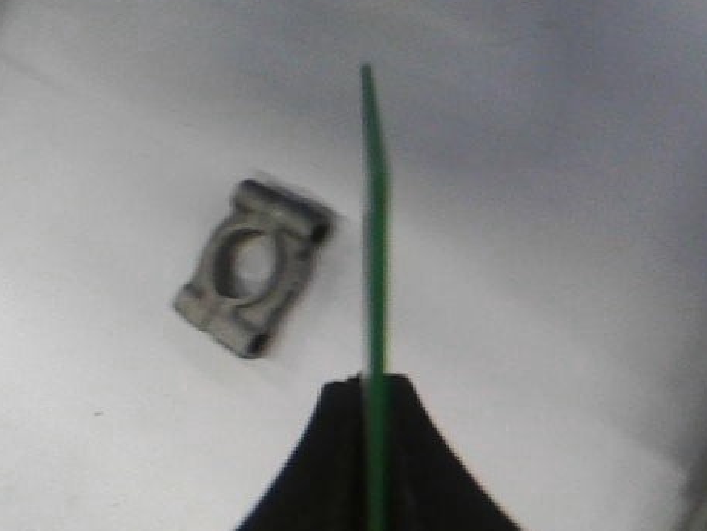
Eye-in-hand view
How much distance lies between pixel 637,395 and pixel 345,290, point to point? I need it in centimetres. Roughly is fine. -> 9
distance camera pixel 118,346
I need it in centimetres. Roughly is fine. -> 29
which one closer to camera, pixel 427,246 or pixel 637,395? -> pixel 637,395
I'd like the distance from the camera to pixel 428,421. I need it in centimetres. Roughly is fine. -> 10
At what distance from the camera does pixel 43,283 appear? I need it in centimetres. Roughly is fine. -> 32
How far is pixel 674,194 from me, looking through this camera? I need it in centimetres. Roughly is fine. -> 20
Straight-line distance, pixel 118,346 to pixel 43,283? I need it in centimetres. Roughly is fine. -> 5
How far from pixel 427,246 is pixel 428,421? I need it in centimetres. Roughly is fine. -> 14
